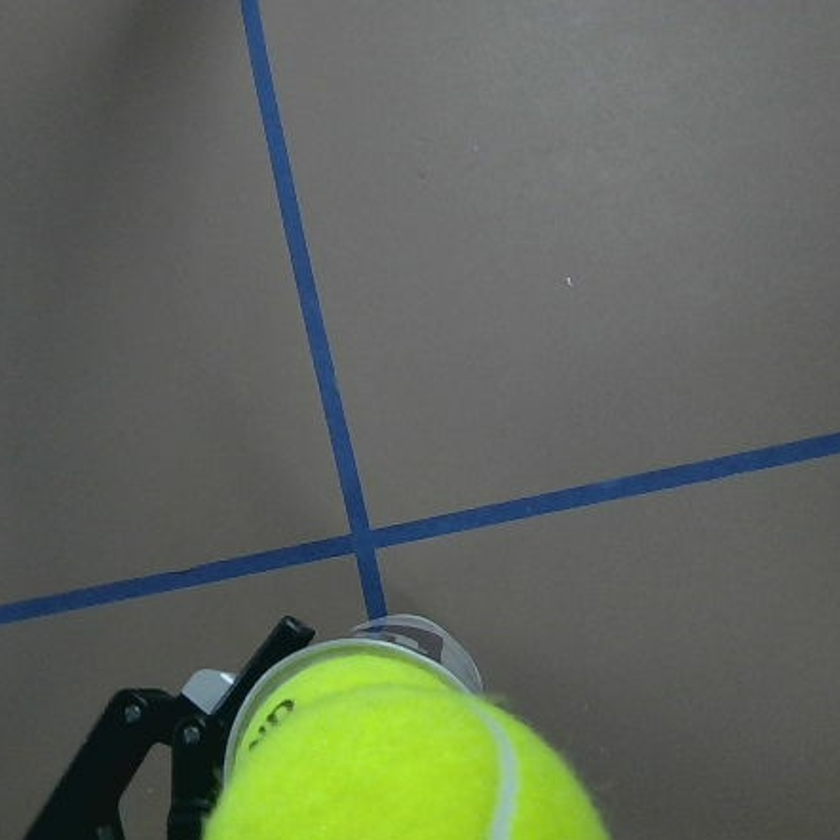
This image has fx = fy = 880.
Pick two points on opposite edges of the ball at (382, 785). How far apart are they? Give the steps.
Real size ≈ 5.8 cm
Edges: (225, 785), (580, 785)
Size in the image = 580 − 225 = 355 px
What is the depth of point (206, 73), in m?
0.476
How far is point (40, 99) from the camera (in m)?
0.487
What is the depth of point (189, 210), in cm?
46.7
